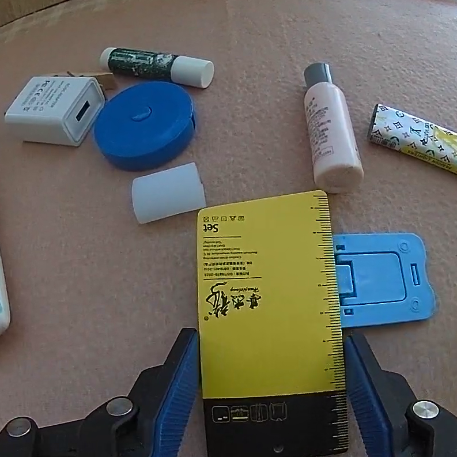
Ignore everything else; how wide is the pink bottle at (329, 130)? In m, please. About 0.019 m.
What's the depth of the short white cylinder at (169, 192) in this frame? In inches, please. Looks like 5.4 in.
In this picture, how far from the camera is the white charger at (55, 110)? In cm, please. Looks like 14.1 cm.
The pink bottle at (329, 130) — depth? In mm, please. It's about 140 mm away.
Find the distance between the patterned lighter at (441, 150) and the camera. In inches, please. I'd estimate 5.9 in.
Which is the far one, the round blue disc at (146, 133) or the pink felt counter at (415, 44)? The pink felt counter is farther.
